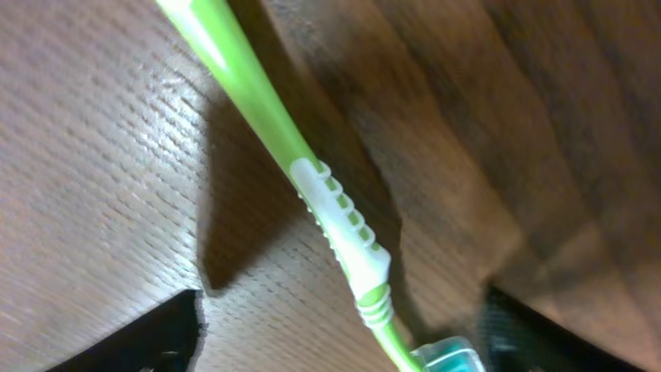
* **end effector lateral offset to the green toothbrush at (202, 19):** 2 cm to the left
